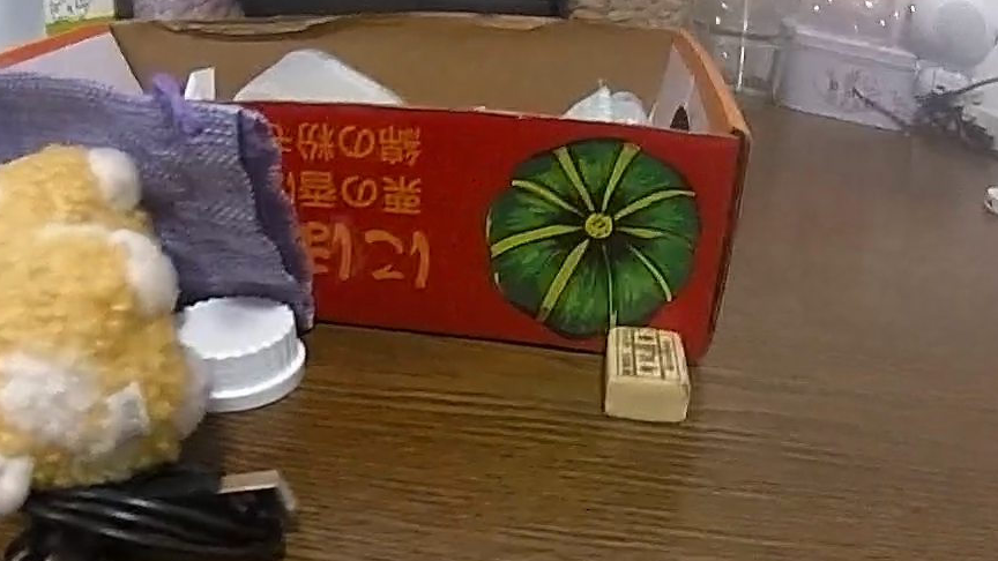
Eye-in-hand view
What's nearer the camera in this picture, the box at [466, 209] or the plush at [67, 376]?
the plush

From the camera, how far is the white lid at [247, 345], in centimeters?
22.7 cm

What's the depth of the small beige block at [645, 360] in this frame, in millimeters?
228 mm

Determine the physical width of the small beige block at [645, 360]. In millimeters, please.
23 mm

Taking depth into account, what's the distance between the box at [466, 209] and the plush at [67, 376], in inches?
4.9 in

